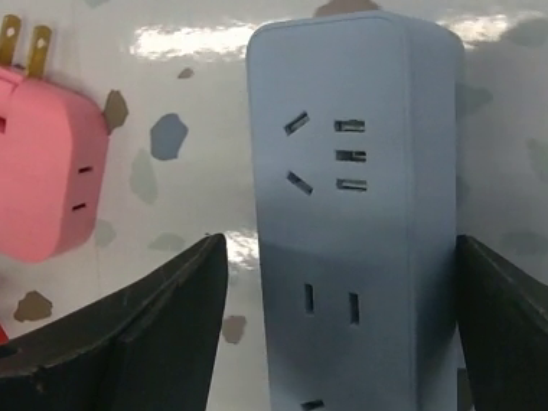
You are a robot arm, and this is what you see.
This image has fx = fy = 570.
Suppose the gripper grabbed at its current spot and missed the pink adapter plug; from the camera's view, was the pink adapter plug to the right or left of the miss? Left.
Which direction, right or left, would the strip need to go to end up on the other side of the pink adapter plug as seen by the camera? Left.
